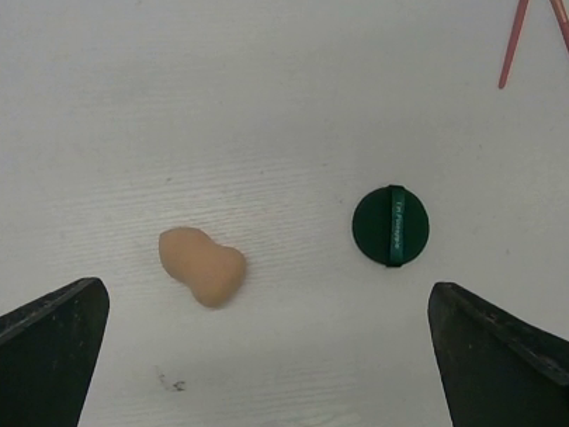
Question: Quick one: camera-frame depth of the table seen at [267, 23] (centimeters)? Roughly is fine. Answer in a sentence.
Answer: The distance from the camera to the table seen at [267, 23] is 37 centimeters.

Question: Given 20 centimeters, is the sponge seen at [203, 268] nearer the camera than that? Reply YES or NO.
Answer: NO.

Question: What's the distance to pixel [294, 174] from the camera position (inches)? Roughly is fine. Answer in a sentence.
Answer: The distance between the lens and pixel [294, 174] is 14 inches.

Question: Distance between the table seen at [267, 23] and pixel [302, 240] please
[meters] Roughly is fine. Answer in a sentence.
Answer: distance from the table seen at [267, 23] to pixel [302, 240] is roughly 0.15 meters

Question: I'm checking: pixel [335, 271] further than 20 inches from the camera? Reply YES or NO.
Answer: NO.

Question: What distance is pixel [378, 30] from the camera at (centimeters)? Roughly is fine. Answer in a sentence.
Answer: The distance from the camera to pixel [378, 30] is 38 centimeters.

